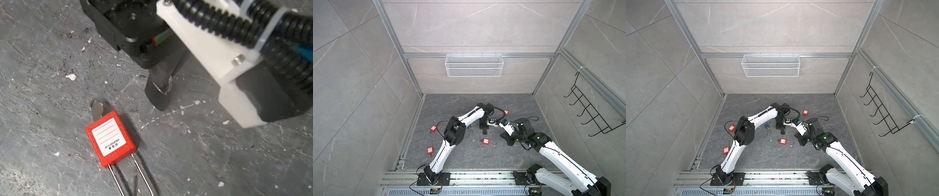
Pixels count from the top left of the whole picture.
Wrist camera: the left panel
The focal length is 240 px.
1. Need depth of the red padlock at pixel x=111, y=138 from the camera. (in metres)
About 0.24 metres.
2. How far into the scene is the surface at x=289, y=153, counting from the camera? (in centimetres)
26 centimetres or so.
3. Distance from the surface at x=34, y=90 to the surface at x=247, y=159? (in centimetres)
Approximately 26 centimetres.
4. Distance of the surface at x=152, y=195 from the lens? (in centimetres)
24 centimetres from the camera.
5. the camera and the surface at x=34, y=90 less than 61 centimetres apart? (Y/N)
Y
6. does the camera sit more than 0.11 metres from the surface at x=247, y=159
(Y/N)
Y
